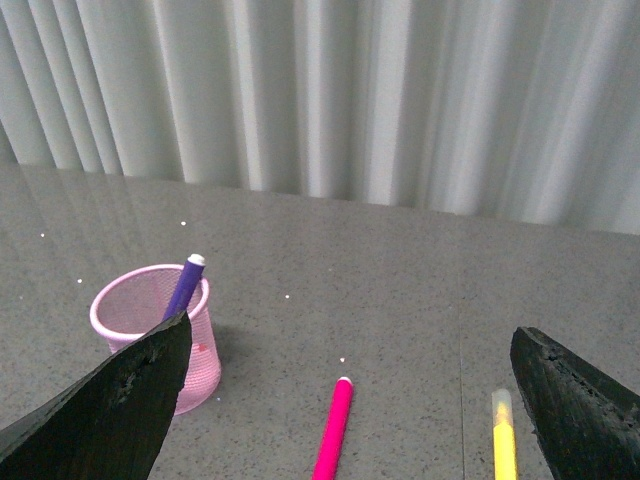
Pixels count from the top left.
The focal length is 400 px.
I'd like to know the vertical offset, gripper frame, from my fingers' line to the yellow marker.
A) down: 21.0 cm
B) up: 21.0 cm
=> A) down: 21.0 cm
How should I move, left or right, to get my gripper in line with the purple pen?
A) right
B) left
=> B) left
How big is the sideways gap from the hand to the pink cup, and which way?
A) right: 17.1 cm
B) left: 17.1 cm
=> B) left: 17.1 cm
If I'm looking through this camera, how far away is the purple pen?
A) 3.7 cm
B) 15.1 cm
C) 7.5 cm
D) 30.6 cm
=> D) 30.6 cm
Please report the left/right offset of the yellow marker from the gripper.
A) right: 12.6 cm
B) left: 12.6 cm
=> A) right: 12.6 cm
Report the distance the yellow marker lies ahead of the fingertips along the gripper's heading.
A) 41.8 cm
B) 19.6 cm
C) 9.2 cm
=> C) 9.2 cm
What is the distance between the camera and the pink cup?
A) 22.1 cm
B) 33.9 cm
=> B) 33.9 cm
